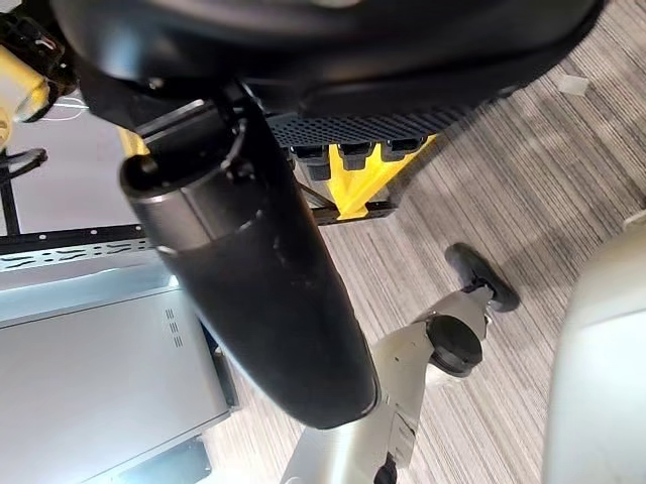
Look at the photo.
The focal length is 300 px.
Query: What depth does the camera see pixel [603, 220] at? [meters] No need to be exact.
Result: Roughly 0.54 m.
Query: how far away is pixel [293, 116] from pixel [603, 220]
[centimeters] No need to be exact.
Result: Roughly 69 cm.
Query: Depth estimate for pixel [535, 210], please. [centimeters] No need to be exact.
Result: Roughly 61 cm.
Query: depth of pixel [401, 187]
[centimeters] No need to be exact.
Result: Roughly 84 cm.
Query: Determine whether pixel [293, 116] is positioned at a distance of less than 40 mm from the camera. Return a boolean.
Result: False
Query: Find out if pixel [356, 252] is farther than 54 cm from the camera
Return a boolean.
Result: True
